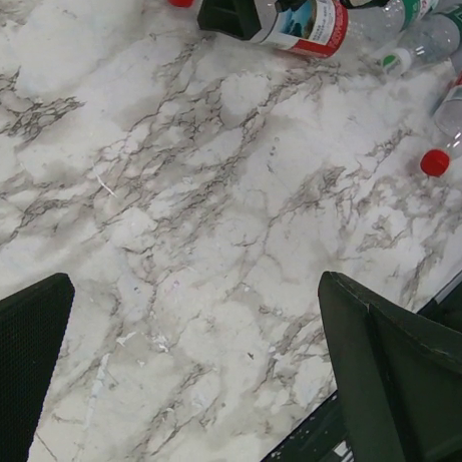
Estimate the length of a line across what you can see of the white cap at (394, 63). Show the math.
Actual span: about 3.8 cm
Endpoints: (384, 72), (410, 52)
Span in pixels = sqrt((410 - 384)^2 + (72 - 52)^2) = 33 px
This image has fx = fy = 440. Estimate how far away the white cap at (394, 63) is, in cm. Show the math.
Distance from the camera = focal length * actual span / span in pixels = 440 * 3.8 / 33 = 50.7 cm
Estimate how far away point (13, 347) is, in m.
0.105
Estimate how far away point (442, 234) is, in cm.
59.2
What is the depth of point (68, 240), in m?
0.364
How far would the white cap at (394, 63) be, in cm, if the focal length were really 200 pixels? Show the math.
Distance from the camera = focal length * actual span / span in pixels = 200 * 3.8 / 33 = 23.0 cm
